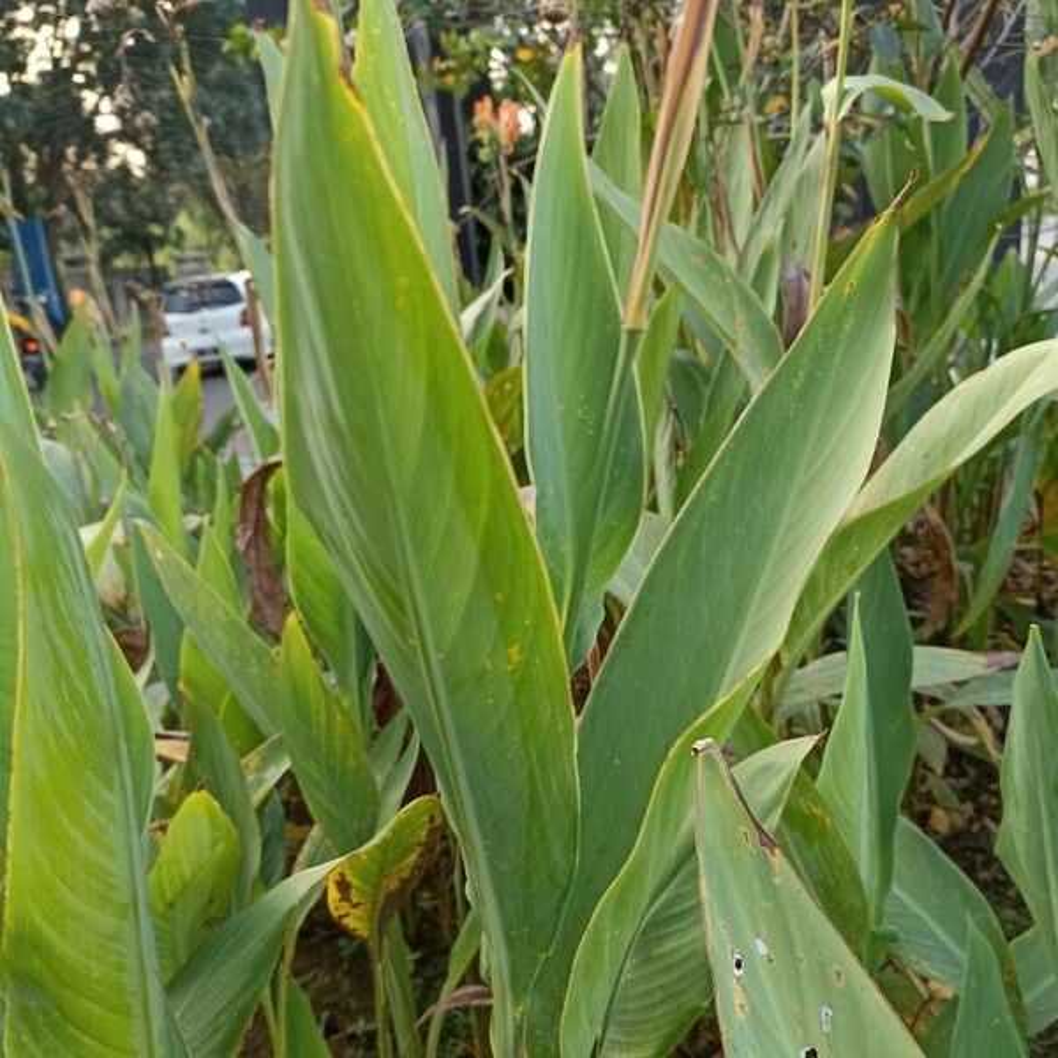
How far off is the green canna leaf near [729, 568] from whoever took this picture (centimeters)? ~86.9 cm
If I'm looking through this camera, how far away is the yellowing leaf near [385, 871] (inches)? ~37.4 in
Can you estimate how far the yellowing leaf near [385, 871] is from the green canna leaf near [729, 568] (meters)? ~0.247 m
